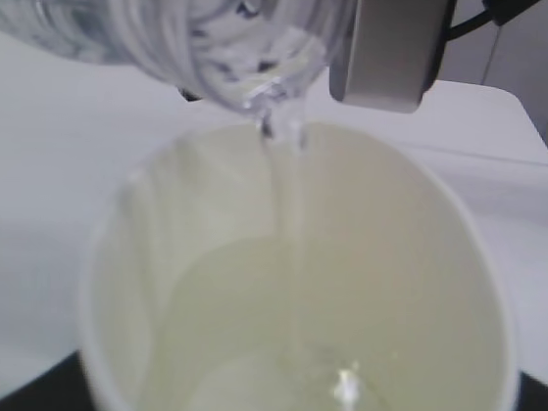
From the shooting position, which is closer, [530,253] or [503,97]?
[530,253]

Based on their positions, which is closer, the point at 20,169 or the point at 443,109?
the point at 20,169

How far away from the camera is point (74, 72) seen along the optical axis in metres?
0.495

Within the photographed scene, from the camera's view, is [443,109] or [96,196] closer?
[96,196]

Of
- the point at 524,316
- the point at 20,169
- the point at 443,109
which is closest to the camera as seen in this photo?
the point at 524,316

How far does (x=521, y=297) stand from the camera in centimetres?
27.3

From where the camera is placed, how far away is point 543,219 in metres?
0.340

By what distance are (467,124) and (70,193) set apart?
35.8 centimetres

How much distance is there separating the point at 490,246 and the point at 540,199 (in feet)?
0.281

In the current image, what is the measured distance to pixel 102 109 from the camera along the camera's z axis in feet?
1.406

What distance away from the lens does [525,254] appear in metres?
0.305

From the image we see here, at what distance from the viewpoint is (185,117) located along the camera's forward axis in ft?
1.407

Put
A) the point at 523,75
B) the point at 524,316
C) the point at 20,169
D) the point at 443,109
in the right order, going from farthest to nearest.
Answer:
the point at 523,75
the point at 443,109
the point at 20,169
the point at 524,316

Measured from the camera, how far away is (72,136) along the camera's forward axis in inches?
15.06

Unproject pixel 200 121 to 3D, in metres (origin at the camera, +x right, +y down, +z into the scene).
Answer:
(-0.065, -0.074, 0.424)

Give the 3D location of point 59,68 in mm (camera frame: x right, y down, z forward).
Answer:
(-223, -142, 499)

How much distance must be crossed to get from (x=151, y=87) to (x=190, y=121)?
0.088m

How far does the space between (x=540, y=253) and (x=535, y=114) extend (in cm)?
194.2

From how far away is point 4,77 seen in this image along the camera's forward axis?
18.45 inches

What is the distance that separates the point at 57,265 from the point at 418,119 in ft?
1.138

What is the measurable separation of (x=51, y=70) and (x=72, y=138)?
15.6 cm

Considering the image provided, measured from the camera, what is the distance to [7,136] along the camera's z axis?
1.228 feet

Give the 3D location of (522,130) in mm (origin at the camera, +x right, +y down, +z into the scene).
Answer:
(237, -72, 464)
